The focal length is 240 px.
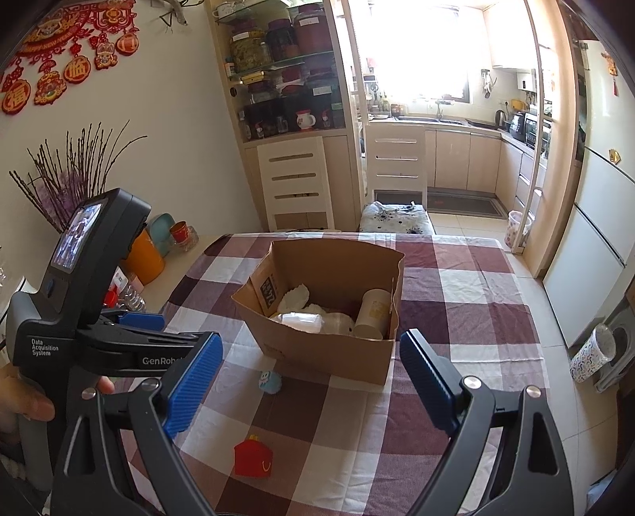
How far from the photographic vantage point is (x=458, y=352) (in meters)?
0.353

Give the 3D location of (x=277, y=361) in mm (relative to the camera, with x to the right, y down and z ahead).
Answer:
(-63, 166, 399)

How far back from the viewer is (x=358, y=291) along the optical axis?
437 millimetres

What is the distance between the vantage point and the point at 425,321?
1.363 feet

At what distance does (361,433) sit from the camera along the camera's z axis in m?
0.288

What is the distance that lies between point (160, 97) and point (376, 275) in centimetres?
115.5

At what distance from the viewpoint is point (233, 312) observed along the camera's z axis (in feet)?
1.652

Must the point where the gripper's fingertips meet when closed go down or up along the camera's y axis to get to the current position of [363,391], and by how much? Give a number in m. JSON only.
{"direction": "down", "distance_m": 0.160}

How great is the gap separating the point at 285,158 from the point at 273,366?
44.00 inches

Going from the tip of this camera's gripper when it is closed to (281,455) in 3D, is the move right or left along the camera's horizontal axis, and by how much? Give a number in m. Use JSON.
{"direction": "left", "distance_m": 0.049}

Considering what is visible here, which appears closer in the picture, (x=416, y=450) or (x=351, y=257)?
(x=416, y=450)

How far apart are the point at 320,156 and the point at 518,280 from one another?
3.525 feet

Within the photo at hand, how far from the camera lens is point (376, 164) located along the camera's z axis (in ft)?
4.368

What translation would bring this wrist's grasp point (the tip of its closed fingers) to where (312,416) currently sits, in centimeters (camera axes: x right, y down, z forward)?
(-0.3, 19.3, 19.0)

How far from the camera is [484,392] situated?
0.202 feet

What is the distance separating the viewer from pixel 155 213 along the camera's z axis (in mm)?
843

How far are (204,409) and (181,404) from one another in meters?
0.356

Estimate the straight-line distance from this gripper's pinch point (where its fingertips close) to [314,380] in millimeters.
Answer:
281

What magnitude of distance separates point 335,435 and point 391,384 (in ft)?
0.391

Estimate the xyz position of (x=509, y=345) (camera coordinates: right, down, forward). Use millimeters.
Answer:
(372, 151, 330)

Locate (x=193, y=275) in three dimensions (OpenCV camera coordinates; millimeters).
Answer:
(-337, 27, 621)

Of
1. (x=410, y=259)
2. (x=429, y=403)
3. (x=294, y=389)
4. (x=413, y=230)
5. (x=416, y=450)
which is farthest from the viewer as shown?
(x=413, y=230)

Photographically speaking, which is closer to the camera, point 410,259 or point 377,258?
point 377,258

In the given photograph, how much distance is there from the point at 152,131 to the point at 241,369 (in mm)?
1007

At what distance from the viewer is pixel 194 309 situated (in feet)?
1.720

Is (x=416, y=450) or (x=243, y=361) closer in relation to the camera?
(x=416, y=450)

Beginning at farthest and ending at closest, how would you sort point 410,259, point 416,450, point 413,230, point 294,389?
point 413,230
point 410,259
point 294,389
point 416,450
